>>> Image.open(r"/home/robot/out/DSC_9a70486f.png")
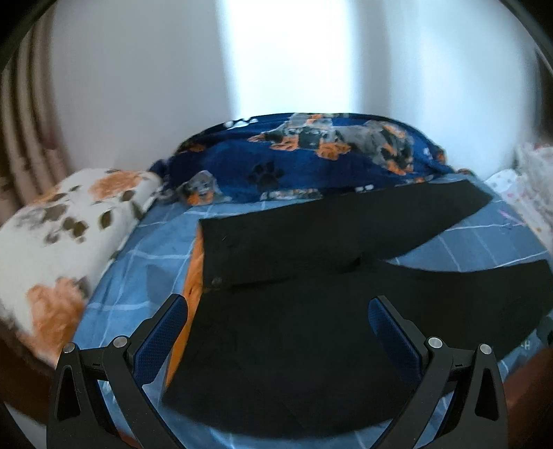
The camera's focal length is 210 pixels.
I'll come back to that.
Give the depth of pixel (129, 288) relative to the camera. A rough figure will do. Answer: Approximately 30 centimetres
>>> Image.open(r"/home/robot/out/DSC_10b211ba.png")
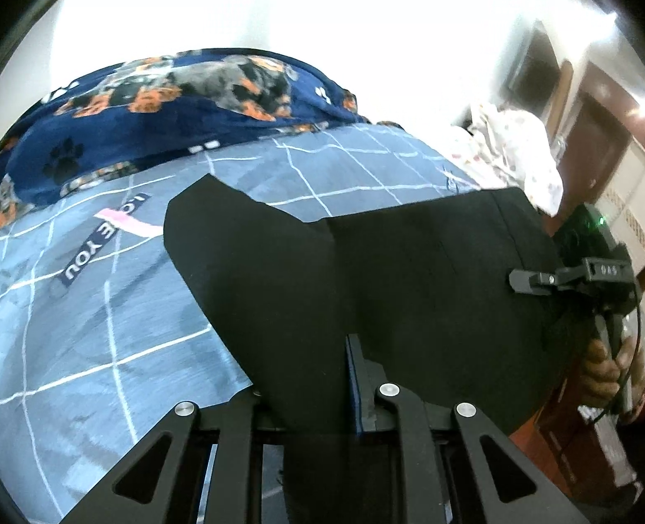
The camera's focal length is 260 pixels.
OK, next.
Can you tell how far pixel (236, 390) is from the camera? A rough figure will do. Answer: Approximately 15 centimetres
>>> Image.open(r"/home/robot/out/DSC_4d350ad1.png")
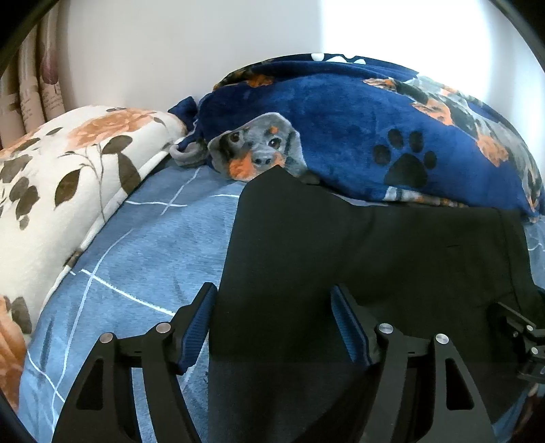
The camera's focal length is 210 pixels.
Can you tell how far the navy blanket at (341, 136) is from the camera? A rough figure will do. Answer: Approximately 18 centimetres
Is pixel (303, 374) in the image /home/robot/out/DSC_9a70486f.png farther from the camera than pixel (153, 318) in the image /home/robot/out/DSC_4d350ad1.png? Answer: Yes
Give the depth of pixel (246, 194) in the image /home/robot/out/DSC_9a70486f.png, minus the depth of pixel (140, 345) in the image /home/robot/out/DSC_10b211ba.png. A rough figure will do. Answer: 32 centimetres
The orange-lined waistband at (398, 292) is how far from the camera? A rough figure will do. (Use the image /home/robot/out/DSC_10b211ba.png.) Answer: Approximately 15 centimetres
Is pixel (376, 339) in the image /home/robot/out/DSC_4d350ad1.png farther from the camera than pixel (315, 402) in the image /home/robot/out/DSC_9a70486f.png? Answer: No
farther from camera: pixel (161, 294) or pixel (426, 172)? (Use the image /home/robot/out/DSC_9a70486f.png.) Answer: Pixel (426, 172)
